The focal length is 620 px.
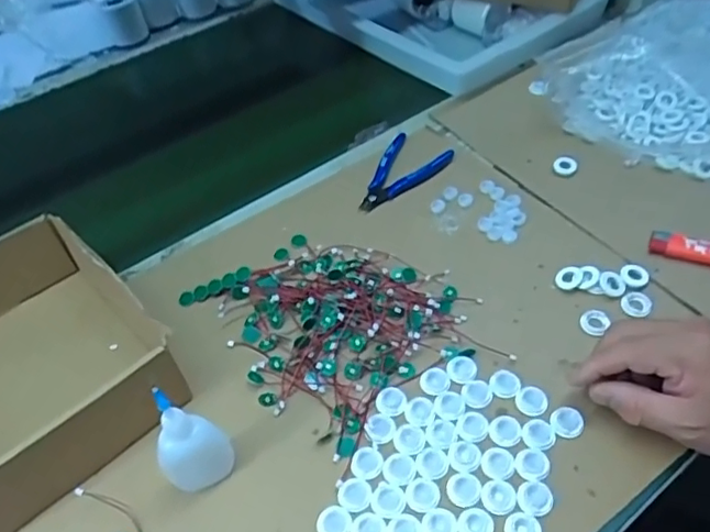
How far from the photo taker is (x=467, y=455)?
0.439 meters

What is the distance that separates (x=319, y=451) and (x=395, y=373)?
8.3 cm

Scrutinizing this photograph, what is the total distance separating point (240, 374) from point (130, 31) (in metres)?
0.639

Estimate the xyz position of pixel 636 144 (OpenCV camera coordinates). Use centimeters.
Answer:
(28.8, -12.4, 62.4)

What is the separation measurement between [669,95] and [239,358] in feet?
1.696

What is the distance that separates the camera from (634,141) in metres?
0.635

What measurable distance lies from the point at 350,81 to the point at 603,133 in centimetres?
47.5

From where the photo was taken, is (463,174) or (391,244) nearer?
(391,244)

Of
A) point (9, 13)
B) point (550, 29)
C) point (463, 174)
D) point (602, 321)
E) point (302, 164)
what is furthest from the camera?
point (9, 13)

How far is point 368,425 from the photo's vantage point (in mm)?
461

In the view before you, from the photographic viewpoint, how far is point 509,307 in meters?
0.520

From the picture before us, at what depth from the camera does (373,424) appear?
1.513ft

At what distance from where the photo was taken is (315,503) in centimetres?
43.0

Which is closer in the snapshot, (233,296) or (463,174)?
(233,296)

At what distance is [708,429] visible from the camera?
39.3 cm

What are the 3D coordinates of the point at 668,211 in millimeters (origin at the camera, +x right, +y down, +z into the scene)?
(289, -50, 563)

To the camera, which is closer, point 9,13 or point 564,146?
point 564,146

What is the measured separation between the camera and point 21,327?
575 mm

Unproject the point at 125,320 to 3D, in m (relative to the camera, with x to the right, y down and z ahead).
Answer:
(-0.200, 0.048, 0.556)

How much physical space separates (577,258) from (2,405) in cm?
49.4

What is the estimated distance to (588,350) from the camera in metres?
0.489

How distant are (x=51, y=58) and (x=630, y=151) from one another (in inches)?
31.45

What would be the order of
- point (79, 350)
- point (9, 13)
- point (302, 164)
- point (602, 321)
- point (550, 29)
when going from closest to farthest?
point (602, 321) < point (79, 350) < point (550, 29) < point (302, 164) < point (9, 13)
